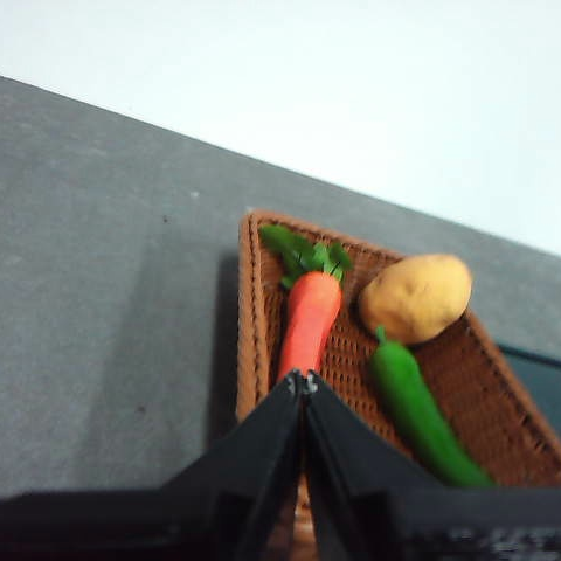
Does nudging the pepper at (422, 409) toward the left edge of the picture mean closing in on the carrot sideways? Answer: yes
To approach the potato from its side facing away from the gripper, should you come in from the left or right, in the camera's view? Answer: right
If I put my fingers on the left side of the potato, from the camera's view, are they between the potato and the carrot? Answer: yes
Where would the pepper at (422, 409) land, top or bottom, once the image is given a quarter-turn clockwise? Answer: bottom
